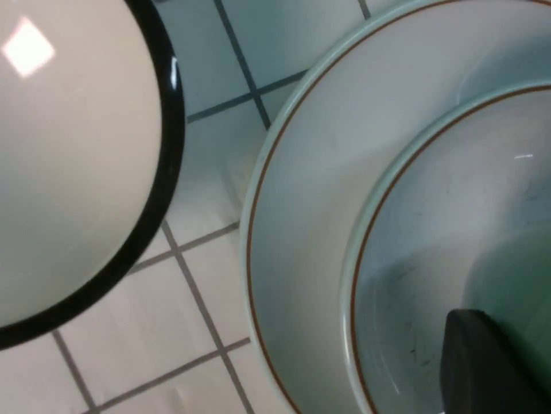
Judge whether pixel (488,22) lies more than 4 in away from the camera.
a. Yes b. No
a. Yes
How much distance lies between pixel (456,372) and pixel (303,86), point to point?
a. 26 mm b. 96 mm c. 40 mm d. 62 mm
b. 96 mm
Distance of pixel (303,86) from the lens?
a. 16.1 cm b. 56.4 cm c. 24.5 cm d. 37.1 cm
a. 16.1 cm
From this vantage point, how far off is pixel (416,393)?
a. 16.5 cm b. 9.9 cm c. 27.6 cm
a. 16.5 cm
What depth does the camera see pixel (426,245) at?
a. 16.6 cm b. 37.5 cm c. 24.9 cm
a. 16.6 cm
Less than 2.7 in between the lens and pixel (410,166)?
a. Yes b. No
b. No
